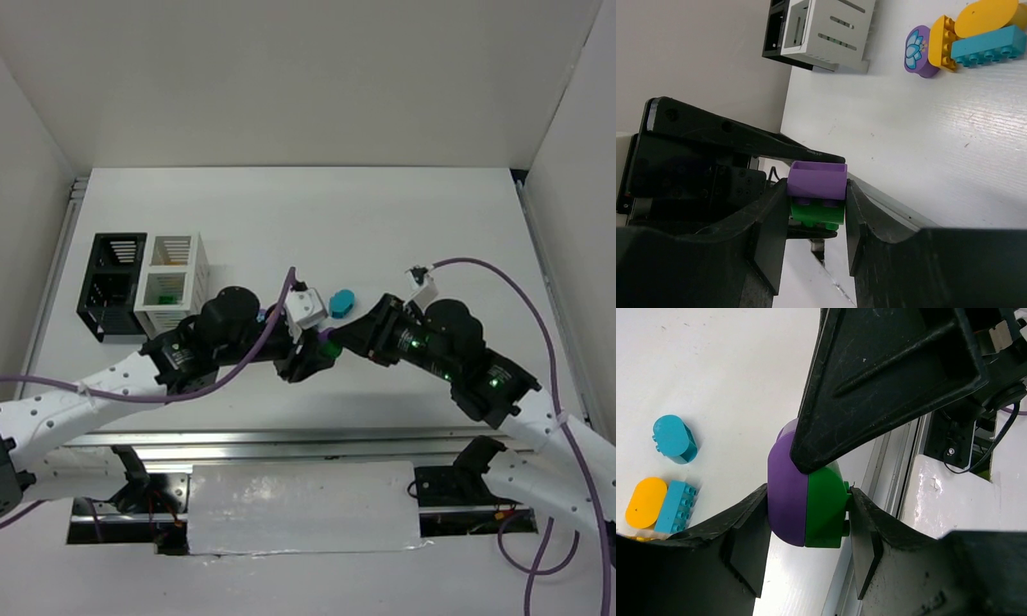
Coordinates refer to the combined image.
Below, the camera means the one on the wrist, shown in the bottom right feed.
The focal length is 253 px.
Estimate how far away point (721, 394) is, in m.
0.392
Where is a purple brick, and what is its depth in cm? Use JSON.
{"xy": [786, 499], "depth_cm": 12.2}
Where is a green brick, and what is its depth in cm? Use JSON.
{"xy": [824, 506], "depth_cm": 12.3}
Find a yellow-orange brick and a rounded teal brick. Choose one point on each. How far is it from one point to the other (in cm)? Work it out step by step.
Yellow-orange brick: at (644, 499), depth ≈ 30.0 cm
Rounded teal brick: at (673, 439), depth ≈ 32.9 cm
Offset in the image plane ≈ 7.8 cm
Depth offset = 32.9 - 30.0 = 2.9 cm
Distance = √(offset in the image plane² + depth offset²) = √(7.8² + 2.9²) = 8.3 cm
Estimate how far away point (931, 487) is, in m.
0.374
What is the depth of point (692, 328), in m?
0.428
